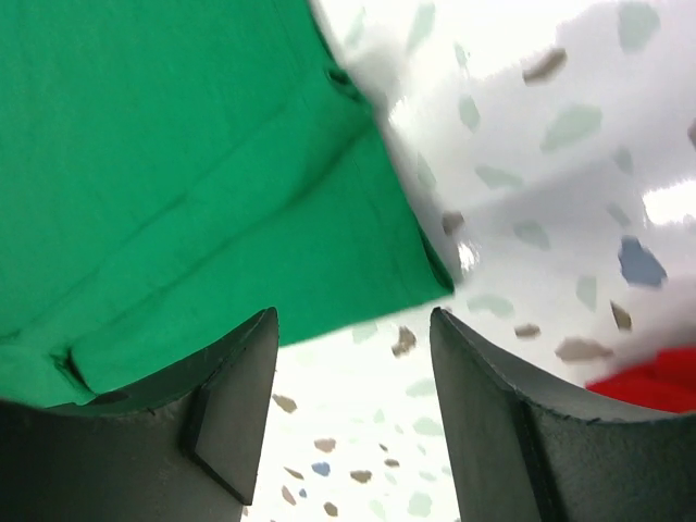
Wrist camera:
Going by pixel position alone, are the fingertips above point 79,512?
yes

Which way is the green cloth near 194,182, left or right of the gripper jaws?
left

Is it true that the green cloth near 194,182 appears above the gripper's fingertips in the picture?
yes

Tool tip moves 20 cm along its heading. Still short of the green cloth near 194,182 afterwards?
no

